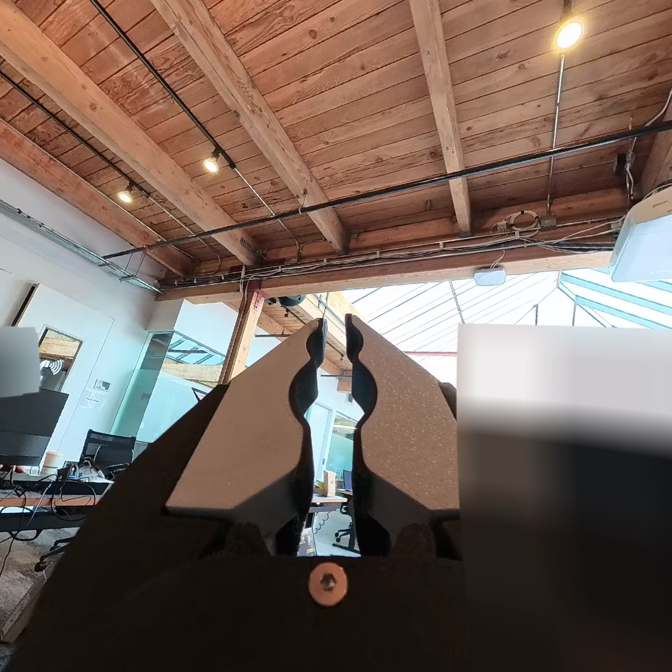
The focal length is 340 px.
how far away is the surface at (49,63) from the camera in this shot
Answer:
2.39 m
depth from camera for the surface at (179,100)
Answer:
2.56 m
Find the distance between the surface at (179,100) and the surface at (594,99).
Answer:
2.78 m
